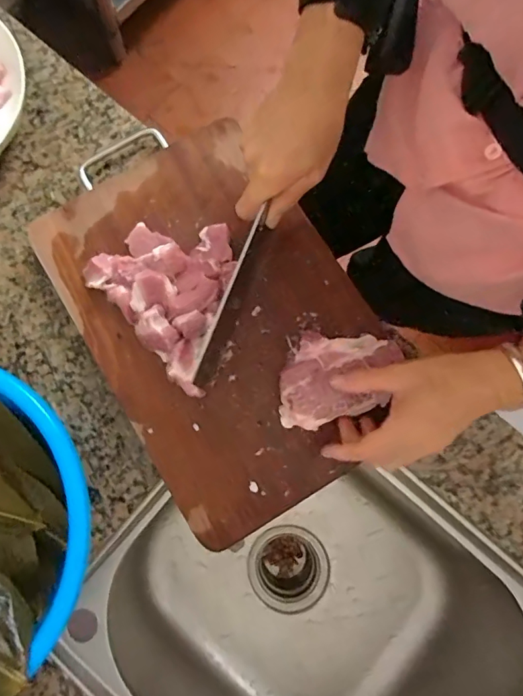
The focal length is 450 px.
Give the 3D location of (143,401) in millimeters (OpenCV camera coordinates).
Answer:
(-119, 47, 429)

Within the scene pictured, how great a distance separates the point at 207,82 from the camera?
1312 mm

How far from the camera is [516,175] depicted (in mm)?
337

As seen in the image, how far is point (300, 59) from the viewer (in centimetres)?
32.3

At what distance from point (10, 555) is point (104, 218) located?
318mm

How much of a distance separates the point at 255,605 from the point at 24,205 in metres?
0.591

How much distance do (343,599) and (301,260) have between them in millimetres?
470

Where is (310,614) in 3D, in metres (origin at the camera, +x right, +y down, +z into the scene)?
(0.054, 0.349, 0.655)

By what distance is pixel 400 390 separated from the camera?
39.2 centimetres

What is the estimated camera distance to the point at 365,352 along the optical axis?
44.5 cm

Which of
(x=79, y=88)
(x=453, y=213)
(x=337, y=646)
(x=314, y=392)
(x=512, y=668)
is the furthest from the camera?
(x=337, y=646)

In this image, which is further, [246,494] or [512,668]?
[512,668]

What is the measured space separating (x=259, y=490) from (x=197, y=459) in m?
0.064

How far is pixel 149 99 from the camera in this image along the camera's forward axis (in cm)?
123.7

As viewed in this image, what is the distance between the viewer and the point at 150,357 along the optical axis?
17.08 inches

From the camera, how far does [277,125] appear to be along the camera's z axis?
337 millimetres

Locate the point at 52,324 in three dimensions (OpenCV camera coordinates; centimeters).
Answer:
(-22.6, -2.9, 45.4)

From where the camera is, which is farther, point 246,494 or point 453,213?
point 246,494

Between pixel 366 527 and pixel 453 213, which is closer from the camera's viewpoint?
pixel 453 213

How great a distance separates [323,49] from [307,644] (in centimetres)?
68.7

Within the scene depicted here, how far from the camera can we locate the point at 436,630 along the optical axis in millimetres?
626

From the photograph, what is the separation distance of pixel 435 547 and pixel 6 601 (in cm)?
53.3

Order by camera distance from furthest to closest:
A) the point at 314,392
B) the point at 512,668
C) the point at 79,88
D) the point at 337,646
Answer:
1. the point at 337,646
2. the point at 512,668
3. the point at 79,88
4. the point at 314,392
